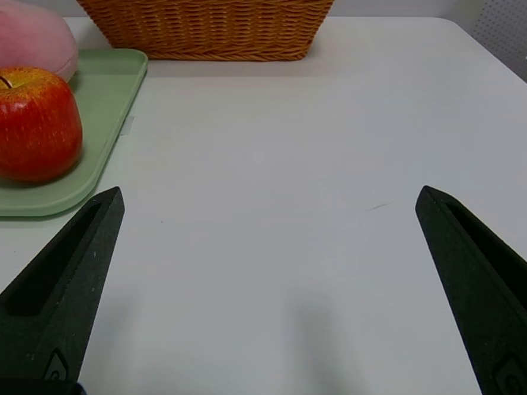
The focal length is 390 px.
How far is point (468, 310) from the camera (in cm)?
9.6
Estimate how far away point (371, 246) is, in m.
0.234
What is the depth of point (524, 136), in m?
0.334
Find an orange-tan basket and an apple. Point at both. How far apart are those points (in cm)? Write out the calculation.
Orange-tan basket: at (201, 30), depth ≈ 41.7 cm
Apple: at (12, 105), depth ≈ 23.2 cm
Difference in the image plane ≈ 16.8 cm
Depth difference = 41.7 − 23.2 = 18.5 cm
Distance = √(difference in the image plane² + depth difference²) = √(16.8² + 18.5²) = 25.0 cm
